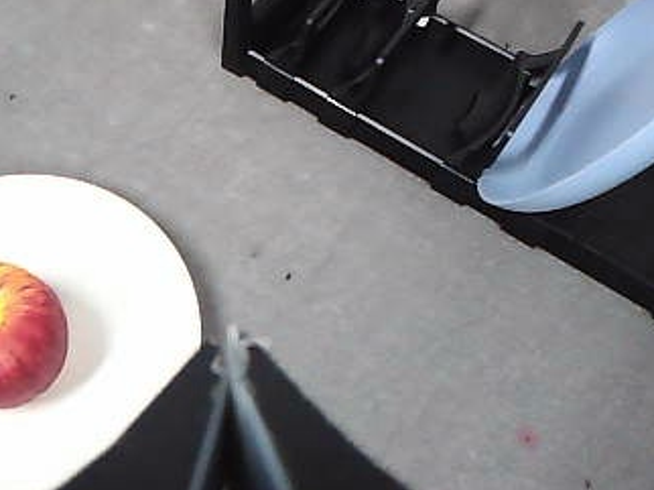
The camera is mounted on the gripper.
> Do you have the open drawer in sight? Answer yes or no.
No
